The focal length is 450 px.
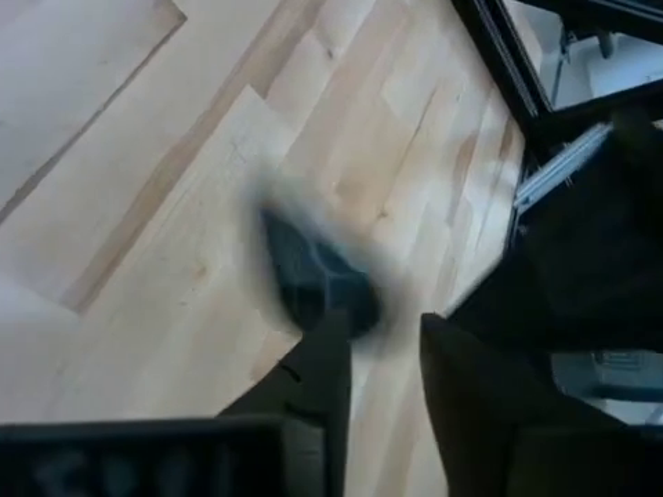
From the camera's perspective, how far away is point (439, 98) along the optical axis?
0.418 meters

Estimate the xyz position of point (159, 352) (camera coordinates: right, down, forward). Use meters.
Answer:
(-0.080, 0.049, 0.211)

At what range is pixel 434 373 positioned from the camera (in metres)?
0.091

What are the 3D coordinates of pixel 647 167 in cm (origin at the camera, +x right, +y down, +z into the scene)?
(7.8, -2.0, 10.6)

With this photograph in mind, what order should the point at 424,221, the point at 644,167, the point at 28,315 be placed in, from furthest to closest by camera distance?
the point at 424,221, the point at 28,315, the point at 644,167

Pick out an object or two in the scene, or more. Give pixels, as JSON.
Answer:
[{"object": "blurred black plate", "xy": [316, 274]}]

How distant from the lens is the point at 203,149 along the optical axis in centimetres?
23.8

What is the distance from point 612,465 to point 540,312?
3.33 inches

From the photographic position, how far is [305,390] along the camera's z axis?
0.067 meters

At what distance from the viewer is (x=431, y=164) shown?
396 millimetres

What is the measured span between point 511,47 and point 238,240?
443 millimetres

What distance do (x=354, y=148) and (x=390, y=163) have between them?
41 millimetres

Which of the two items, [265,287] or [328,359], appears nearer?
[328,359]

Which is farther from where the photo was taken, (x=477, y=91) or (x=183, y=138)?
(x=477, y=91)

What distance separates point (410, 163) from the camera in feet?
1.223

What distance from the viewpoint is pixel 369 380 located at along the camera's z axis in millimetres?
309

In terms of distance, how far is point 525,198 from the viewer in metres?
0.516
